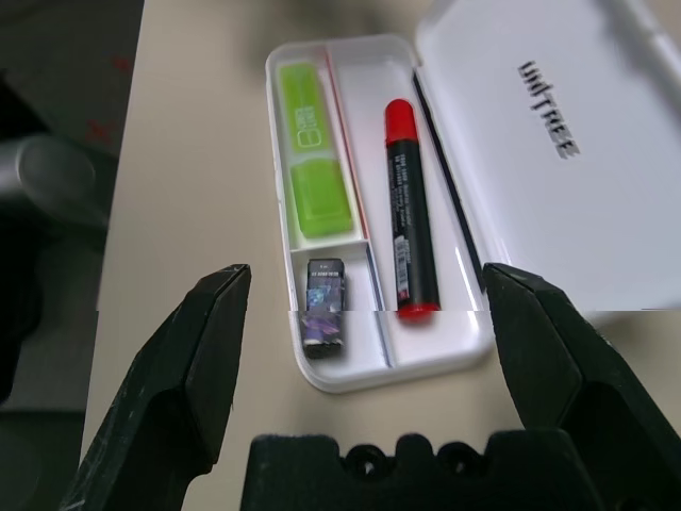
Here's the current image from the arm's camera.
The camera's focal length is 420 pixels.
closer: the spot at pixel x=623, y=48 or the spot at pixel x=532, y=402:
the spot at pixel x=532, y=402
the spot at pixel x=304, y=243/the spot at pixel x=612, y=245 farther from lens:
the spot at pixel x=304, y=243
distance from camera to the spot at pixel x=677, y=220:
13.2 centimeters
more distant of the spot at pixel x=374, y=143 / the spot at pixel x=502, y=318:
the spot at pixel x=374, y=143
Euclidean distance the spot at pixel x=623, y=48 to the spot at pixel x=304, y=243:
14.9 centimeters
